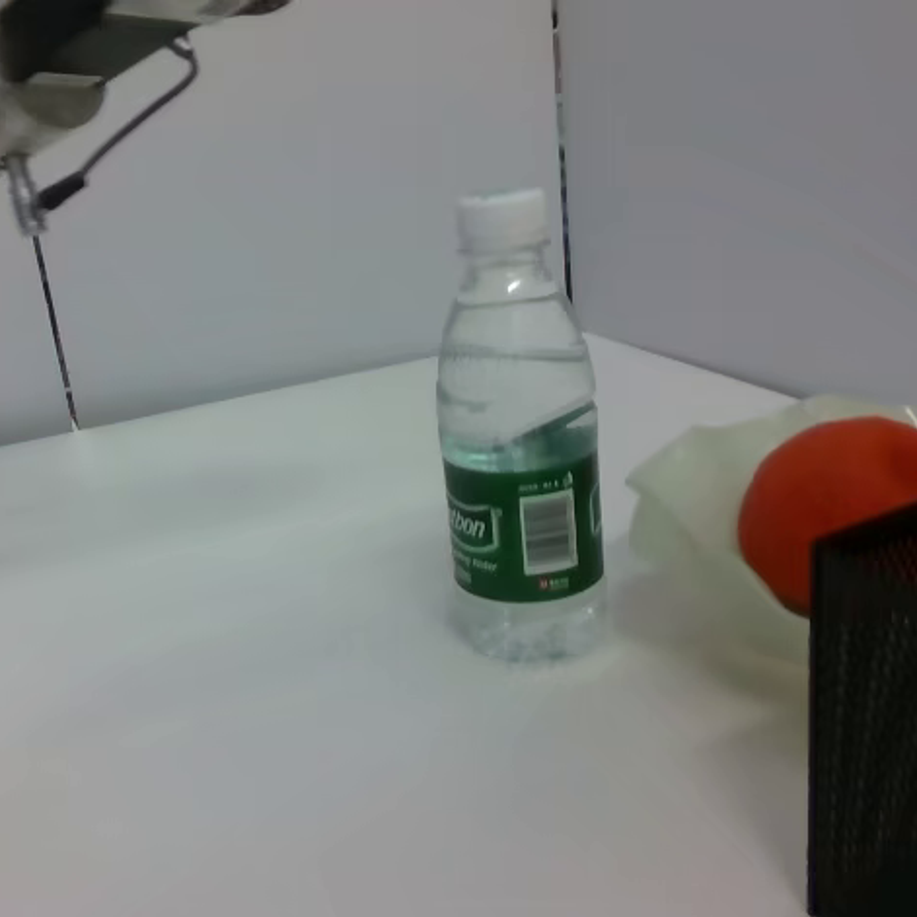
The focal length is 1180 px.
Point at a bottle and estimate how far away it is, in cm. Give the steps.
Position in the image: (518, 417)
Opposite edges: (507, 194), (529, 661)
Apparent span = sqrt((529 - 507)^2 + (661 - 194)^2) = 468 px
Physical span ≈ 17.9 cm
Depth = focal length * physical span / apparent span = 1180 * 17.9 / 468 = 45.1 cm
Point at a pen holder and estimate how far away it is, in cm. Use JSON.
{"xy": [873, 875], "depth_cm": 28.9}
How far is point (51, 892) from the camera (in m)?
0.37
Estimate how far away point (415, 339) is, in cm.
92.6
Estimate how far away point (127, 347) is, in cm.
86.6
